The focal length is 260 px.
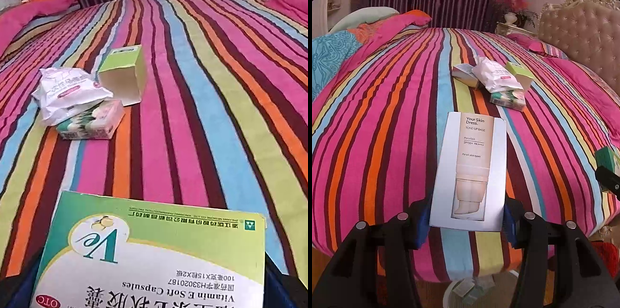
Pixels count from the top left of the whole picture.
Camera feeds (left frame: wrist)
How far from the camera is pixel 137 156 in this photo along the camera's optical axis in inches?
10.45

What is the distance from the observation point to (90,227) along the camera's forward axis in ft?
0.309

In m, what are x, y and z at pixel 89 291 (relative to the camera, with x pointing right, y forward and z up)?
(-0.023, 0.079, -0.047)

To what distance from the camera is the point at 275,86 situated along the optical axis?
12.51 inches

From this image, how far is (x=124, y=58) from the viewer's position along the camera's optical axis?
32.6 centimetres

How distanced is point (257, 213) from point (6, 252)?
0.728 ft

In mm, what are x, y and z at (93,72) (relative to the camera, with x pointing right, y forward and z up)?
(-112, 460, 155)

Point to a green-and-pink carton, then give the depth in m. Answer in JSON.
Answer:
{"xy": [94, 120], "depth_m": 0.290}

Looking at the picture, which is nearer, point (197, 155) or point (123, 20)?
point (197, 155)

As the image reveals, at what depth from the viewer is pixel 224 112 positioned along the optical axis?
290 millimetres

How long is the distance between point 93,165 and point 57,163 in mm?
49

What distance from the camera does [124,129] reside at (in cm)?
30.3

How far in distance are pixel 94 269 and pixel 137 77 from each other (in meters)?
0.270

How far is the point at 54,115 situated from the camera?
292mm

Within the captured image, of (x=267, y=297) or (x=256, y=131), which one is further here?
(x=256, y=131)

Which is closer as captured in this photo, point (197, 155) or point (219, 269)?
point (219, 269)

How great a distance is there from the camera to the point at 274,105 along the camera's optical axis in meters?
0.287

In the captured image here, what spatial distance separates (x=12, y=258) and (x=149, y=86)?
285 mm
